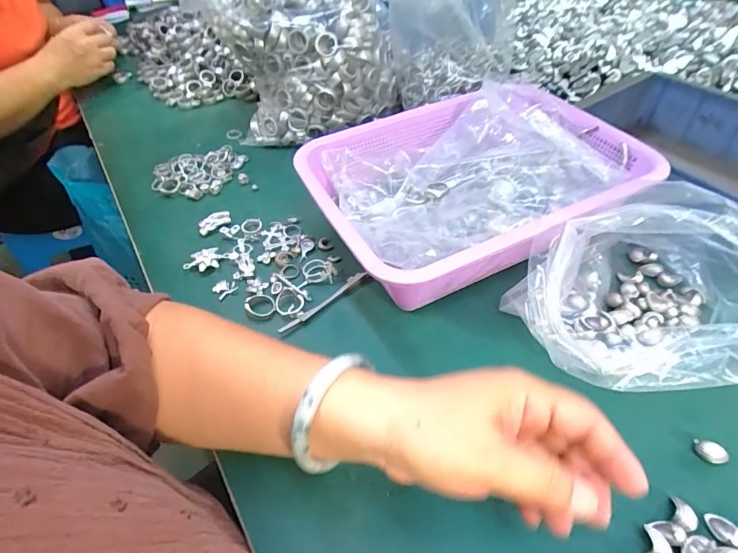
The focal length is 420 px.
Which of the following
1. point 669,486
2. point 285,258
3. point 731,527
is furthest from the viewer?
point 285,258

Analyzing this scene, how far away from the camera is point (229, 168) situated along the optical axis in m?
0.552

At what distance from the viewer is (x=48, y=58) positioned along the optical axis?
2.177ft

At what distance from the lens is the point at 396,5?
514 mm

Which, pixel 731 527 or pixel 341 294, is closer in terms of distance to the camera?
pixel 731 527

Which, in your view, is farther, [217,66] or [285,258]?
[217,66]

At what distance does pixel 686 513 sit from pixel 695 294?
0.622 ft

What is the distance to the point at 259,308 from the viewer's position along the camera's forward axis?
15.40 inches

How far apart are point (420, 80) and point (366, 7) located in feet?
0.355

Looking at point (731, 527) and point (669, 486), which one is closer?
point (731, 527)

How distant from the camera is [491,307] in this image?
0.385 m

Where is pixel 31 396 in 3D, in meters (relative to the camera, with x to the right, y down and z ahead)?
(-0.140, 0.050, 0.176)

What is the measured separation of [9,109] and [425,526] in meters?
0.792

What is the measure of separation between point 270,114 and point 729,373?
1.785 feet

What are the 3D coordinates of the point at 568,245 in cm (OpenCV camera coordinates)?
(15.1, -2.3, 32.1)

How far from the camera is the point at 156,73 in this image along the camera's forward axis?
2.434 ft

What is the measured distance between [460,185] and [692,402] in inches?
10.58

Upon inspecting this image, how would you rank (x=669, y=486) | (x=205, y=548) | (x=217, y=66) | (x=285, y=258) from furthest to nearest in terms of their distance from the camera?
(x=217, y=66) → (x=285, y=258) → (x=669, y=486) → (x=205, y=548)

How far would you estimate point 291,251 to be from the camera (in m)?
0.443

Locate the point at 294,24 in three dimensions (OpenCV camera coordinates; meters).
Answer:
(-0.087, -0.296, 0.498)

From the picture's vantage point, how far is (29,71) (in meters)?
0.650

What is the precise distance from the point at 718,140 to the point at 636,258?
0.722 feet

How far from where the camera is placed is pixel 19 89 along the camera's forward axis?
0.638 metres
